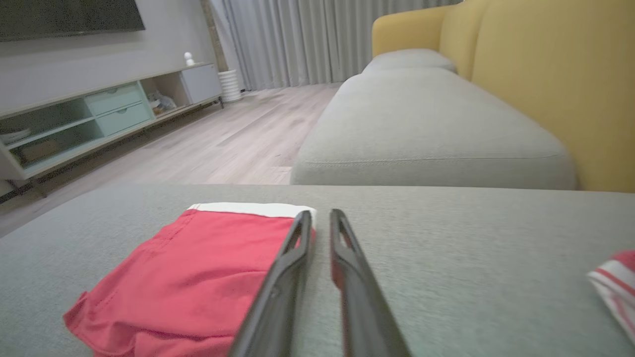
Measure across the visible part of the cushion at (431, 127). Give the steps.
True size ≈ 50.1 cm
Opposite edges: (315, 125), (543, 129)
Size in the image = √((543 - 315)² + (129 - 125)²) = 228 px
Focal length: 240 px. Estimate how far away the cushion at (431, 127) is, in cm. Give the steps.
Distance = focal length × true size / size in the image = 240 × 50.1 / 228 = 52.7 cm
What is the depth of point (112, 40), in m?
1.94
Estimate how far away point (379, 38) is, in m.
2.34
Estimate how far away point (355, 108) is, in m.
0.69
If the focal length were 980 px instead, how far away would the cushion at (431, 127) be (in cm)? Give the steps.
Distance = focal length × true size / size in the image = 980 × 50.1 / 228 = 215.3 cm
